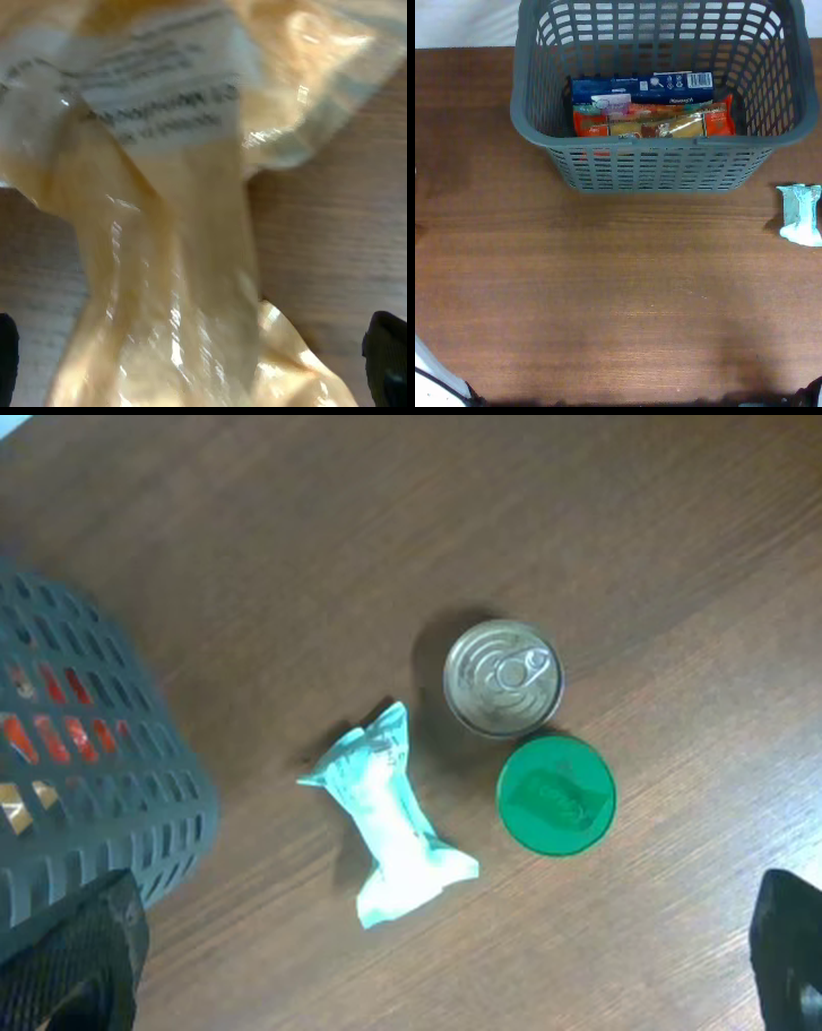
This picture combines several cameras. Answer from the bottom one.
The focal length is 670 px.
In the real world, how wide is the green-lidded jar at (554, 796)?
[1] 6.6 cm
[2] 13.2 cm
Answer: [1] 6.6 cm
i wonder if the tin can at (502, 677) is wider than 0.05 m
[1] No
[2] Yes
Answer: [2] Yes
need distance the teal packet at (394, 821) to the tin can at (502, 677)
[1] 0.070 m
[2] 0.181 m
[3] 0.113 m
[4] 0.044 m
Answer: [3] 0.113 m
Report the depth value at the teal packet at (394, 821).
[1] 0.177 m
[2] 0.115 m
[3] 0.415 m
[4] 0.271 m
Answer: [3] 0.415 m
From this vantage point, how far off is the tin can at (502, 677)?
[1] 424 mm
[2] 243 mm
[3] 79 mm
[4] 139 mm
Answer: [1] 424 mm
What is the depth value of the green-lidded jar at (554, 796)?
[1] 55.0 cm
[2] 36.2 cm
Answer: [2] 36.2 cm
